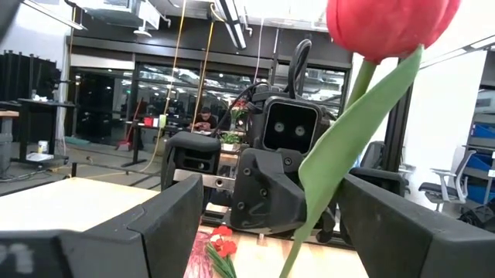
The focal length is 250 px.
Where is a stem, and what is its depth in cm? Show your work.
Location: (368, 66)
Endpoints: (354, 103), (370, 62)
Size in pixels = sqrt((370 - 354)^2 + (103 - 62)^2) = 44 px
Actual size: about 1.4 cm
Depth = focal length * actual size / size in pixels = 250 * 1.4 / 44 = 8.0 cm
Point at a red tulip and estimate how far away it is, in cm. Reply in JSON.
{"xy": [380, 28], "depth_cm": 6.6}
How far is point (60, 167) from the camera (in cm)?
361.3
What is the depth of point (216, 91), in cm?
484.2
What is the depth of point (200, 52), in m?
4.89
